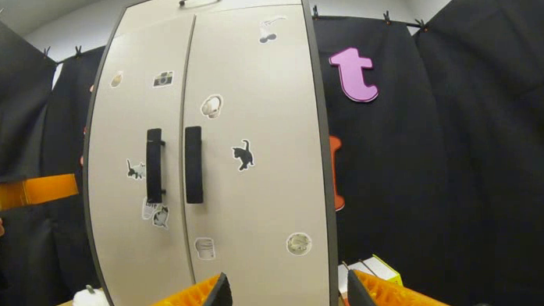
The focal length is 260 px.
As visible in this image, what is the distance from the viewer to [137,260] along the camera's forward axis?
0.430 meters

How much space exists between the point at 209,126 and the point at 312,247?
0.308 m

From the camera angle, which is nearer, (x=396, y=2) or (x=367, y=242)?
(x=367, y=242)

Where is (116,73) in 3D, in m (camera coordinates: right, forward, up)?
(-0.380, 0.495, 0.219)

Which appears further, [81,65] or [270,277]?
[81,65]

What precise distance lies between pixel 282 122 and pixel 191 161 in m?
0.176

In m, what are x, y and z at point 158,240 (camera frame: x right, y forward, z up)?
(-0.227, 0.429, -0.193)

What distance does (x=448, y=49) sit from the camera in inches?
30.41

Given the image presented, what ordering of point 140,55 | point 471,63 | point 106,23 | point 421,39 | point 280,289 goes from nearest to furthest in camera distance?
1. point 280,289
2. point 140,55
3. point 471,63
4. point 421,39
5. point 106,23

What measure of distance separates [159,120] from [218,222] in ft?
0.824

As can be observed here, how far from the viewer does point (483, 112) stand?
0.639m

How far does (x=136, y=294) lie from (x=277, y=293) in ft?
1.072

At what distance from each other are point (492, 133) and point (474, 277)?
0.608 m

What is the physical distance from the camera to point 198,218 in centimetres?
42.3

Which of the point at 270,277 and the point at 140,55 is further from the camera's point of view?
the point at 140,55

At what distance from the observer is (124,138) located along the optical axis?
1.534 ft

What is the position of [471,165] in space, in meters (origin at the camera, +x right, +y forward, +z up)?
(0.730, 0.700, -0.047)

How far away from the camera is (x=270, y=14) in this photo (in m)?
0.484

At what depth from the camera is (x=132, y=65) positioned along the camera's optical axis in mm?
493

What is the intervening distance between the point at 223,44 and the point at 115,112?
29.3 centimetres

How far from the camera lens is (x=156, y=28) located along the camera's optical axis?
507 millimetres

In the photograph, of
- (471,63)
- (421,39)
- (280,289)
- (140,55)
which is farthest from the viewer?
(421,39)

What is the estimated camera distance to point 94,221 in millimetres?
442
